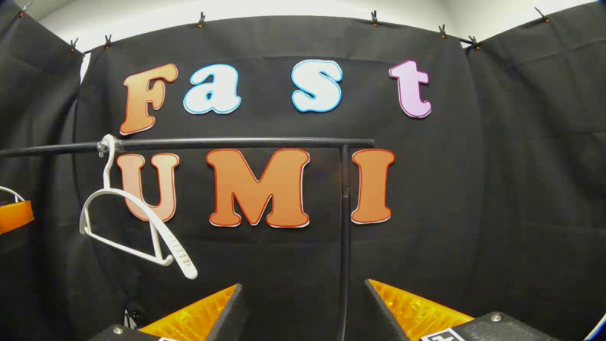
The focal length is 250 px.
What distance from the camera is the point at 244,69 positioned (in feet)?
2.902

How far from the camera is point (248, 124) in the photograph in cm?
87.9

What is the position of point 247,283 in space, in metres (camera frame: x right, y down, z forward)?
(-0.219, 0.513, 0.871)

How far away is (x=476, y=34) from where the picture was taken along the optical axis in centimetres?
138.5

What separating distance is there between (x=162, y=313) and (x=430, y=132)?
1.572 meters

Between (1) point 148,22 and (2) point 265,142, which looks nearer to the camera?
(2) point 265,142

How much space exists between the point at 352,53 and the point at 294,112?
40.6 cm

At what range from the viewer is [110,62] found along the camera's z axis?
866 millimetres

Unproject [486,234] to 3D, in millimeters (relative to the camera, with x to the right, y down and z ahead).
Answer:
(897, 350, 911)

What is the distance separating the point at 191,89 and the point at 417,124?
94.5 cm

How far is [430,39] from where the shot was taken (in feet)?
3.171

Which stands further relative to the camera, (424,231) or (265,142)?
(424,231)

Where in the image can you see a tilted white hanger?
(133, 219)

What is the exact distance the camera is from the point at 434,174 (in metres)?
0.925

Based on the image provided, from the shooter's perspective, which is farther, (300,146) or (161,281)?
(161,281)

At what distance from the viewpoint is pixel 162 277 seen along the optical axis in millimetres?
857

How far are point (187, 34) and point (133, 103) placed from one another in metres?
0.439

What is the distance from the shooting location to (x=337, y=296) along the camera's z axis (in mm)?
894
